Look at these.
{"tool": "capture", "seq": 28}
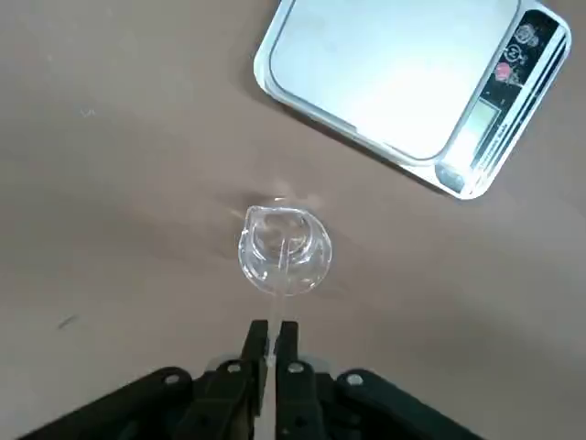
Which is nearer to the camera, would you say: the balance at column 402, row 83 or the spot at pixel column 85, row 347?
the balance at column 402, row 83

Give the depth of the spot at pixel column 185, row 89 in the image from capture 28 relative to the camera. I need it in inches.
10.5 inches

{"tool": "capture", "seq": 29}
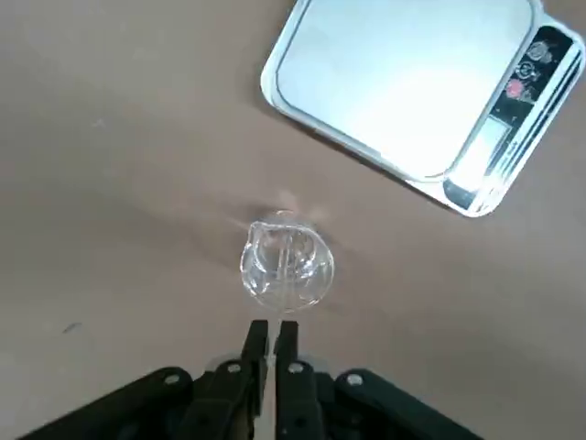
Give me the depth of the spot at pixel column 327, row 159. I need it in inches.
11.1 inches

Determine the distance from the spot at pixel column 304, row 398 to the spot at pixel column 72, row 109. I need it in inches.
10.9 inches

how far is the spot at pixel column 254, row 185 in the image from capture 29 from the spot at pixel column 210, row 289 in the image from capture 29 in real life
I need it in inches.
3.7 inches

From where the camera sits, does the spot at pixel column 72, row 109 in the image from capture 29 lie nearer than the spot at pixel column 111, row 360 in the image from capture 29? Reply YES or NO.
YES

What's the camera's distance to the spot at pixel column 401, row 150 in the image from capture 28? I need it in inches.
10.0 inches

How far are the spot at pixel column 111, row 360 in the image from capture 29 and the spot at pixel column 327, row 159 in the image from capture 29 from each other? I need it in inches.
10.0 inches

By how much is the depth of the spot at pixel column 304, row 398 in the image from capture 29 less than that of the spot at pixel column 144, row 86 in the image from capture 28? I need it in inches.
6.9 inches

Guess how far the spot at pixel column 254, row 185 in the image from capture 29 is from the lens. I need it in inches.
11.1 inches

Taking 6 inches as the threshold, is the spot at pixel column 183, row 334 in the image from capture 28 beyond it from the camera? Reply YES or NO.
YES

